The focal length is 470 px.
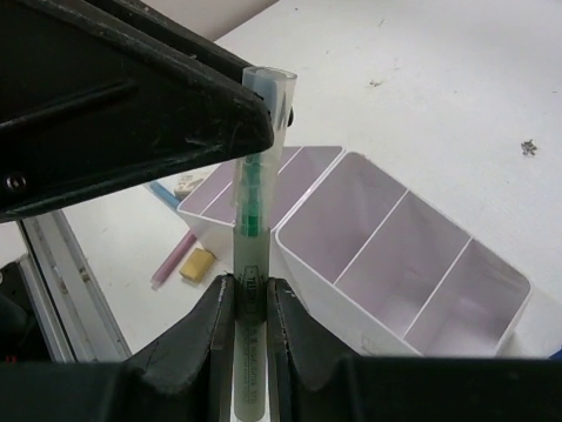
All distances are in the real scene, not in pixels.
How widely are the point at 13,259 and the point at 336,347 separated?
57.7 cm

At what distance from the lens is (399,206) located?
1.114 feet

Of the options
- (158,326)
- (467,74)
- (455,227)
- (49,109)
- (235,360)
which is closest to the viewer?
(49,109)

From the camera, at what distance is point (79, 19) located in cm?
10.5

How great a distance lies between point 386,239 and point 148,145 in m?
0.261

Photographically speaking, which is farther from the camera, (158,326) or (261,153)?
(158,326)

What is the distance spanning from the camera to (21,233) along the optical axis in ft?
1.885

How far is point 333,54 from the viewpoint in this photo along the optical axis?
651mm

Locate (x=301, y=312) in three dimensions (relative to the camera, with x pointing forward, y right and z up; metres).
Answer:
(0.108, 0.005, -0.024)

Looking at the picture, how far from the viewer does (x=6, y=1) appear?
0.349 feet

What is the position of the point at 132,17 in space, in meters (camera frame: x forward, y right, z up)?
(0.128, -0.042, 0.054)

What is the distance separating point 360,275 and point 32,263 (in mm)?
409

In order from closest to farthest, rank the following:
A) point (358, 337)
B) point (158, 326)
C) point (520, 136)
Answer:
point (358, 337), point (158, 326), point (520, 136)

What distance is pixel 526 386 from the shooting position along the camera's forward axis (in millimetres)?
33

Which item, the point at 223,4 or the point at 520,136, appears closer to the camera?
the point at 520,136

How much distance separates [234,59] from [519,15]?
61.0 cm

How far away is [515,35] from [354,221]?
381mm

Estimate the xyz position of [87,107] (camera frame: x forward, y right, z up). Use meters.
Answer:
(0.115, -0.049, 0.026)

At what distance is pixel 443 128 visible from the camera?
1.711 ft

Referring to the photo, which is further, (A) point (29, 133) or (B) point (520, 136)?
(B) point (520, 136)

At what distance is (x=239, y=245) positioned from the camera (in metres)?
0.133

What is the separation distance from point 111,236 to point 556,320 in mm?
450

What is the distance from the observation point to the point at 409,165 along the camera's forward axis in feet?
1.641
